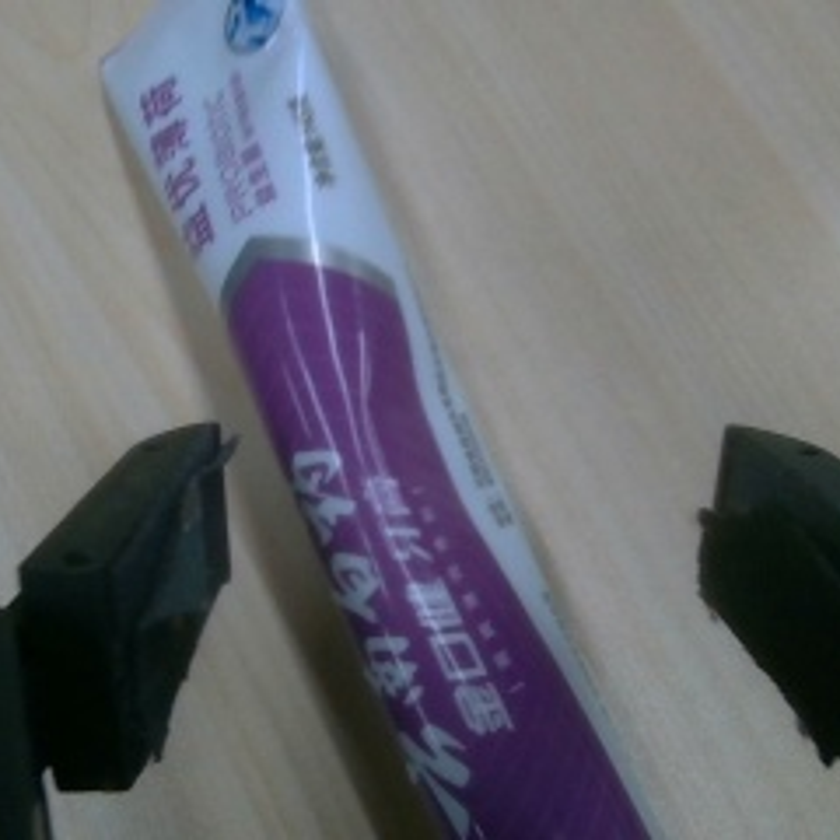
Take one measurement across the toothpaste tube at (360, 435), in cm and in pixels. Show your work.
Physical size ≈ 3.0 cm
Edges: (285, 468), (459, 394)
Apparent size = √((459 - 285)² + (468 - 394)²) = 189 px
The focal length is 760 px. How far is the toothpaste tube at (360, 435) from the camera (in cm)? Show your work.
Distance from the camera = focal length × physical size / apparent size = 760 × 3.0 / 189 = 12.1 cm
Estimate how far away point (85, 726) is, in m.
0.066
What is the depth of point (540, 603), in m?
0.116
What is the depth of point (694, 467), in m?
0.145
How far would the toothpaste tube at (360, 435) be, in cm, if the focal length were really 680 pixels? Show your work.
Distance from the camera = focal length × physical size / apparent size = 680 × 3.0 / 189 = 10.8 cm
